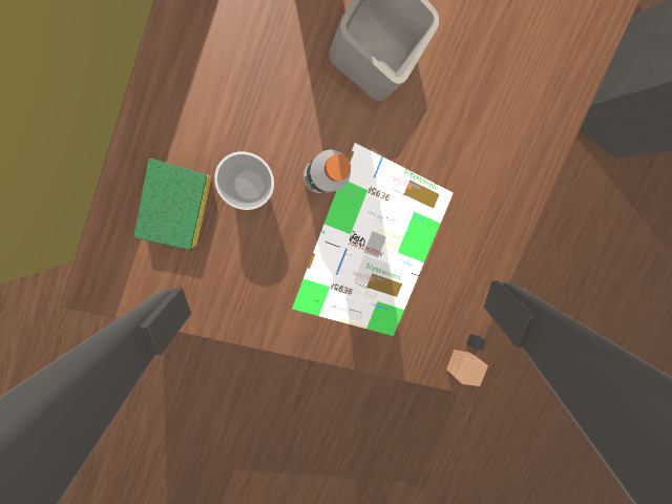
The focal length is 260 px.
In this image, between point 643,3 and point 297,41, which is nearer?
point 297,41

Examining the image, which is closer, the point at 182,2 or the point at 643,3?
the point at 182,2

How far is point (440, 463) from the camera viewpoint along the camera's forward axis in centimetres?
159.0

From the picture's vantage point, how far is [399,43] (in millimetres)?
407

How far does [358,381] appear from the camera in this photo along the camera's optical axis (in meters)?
1.33

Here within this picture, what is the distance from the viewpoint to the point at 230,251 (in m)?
0.40

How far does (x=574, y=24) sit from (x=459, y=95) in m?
0.28

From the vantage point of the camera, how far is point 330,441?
4.436 feet

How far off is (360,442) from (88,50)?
1.75m

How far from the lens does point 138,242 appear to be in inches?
14.54

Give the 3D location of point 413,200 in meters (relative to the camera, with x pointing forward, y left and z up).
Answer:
(0.465, -0.139, 0.094)

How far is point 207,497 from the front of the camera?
1.23 metres

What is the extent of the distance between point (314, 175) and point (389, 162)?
0.17 metres

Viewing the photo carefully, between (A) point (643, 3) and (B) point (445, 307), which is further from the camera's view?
(A) point (643, 3)

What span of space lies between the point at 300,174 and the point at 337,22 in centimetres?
22.6

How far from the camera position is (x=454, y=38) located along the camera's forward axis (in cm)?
43.0

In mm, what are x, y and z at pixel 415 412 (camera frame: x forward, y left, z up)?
(1462, -449, -906)
